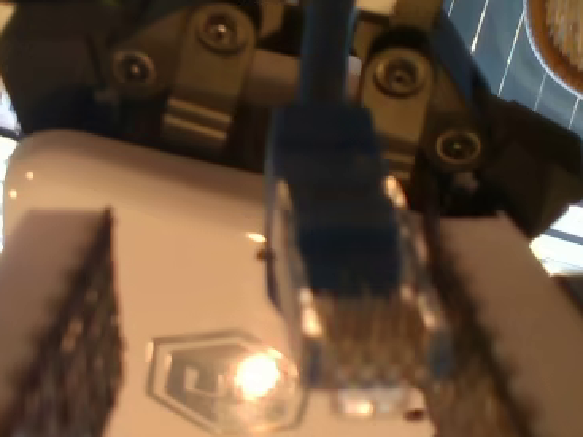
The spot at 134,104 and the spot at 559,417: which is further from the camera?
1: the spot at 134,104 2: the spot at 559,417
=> 1
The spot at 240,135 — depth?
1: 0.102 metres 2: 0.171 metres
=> 2
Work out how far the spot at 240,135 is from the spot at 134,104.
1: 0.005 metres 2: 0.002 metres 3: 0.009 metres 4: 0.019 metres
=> 4
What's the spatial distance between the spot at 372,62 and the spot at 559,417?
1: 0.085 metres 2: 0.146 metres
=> 1
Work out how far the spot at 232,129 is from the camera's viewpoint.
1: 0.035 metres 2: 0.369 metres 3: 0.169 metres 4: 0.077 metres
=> 3
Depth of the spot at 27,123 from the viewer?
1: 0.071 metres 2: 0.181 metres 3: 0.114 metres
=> 2
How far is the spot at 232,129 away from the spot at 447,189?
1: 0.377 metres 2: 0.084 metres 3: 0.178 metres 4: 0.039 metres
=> 4
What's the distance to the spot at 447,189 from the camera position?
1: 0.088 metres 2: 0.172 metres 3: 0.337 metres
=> 2
